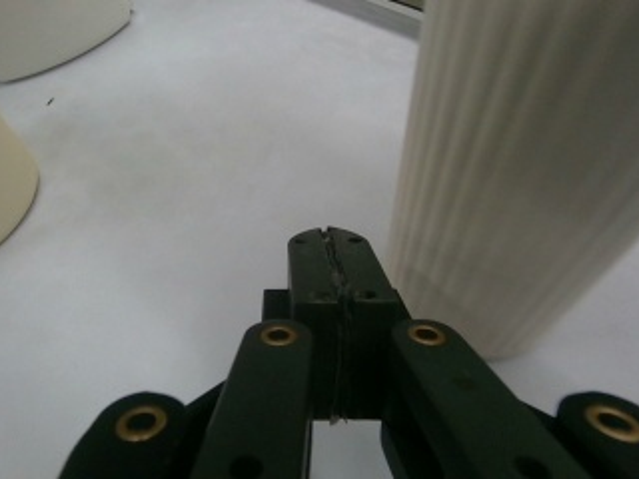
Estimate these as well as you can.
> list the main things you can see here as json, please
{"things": ["black gripper with brass-coloured rings at its joints", "tall ribbed off-white object", "pale rounded object at the top left", "cream rounded object at the left edge", "white surface"]}
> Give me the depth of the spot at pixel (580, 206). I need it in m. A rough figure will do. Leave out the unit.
0.08
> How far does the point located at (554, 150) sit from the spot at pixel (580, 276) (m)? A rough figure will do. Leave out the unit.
0.04
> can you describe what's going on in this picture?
a black two-fingered gripper reaches out over a white surface. a large off-white object with vertical ridges stands on the right, and two pale rounded objects are partly in view on the left. nothing is being held at the moment.
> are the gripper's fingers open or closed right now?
they're closed, with the two fingertips pressed together.
